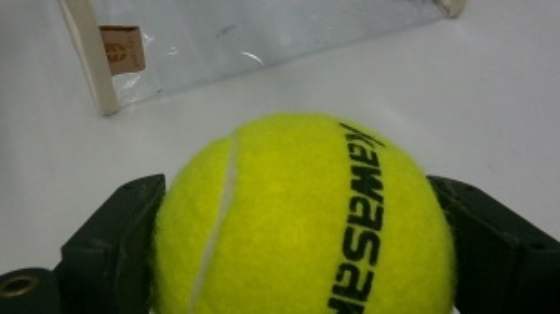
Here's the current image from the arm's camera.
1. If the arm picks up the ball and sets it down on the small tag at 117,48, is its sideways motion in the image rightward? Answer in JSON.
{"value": "no"}
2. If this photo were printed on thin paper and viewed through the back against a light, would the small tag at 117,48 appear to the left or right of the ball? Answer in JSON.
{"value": "right"}
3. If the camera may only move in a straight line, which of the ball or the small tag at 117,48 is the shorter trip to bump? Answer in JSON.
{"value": "the ball"}
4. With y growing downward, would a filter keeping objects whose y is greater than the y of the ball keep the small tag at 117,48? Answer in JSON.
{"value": "no"}
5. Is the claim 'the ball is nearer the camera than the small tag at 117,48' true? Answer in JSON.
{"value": "yes"}
